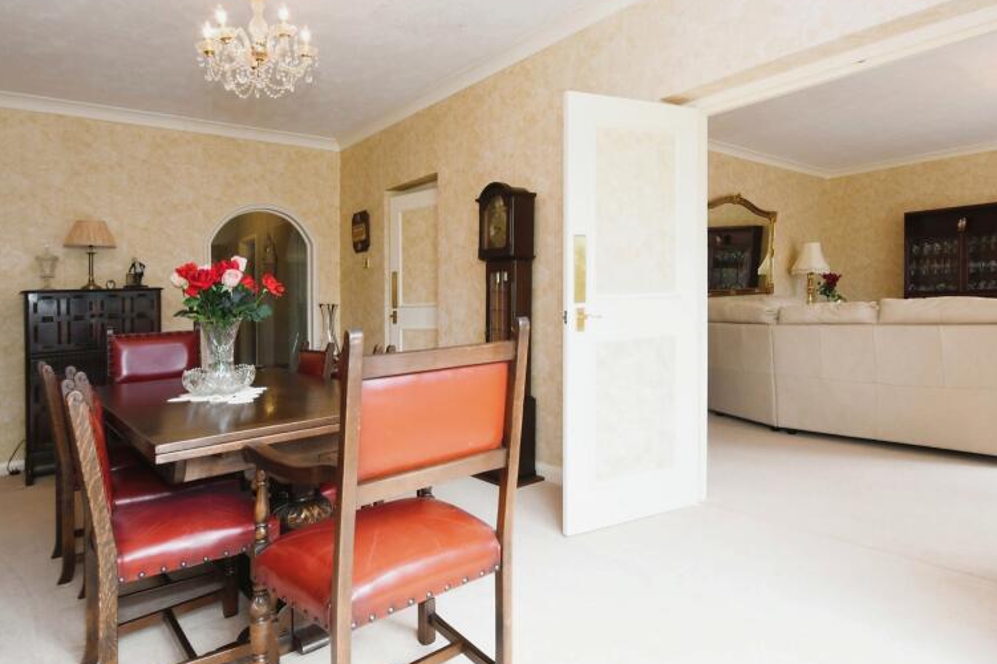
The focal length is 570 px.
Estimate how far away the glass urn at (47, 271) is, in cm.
387.0
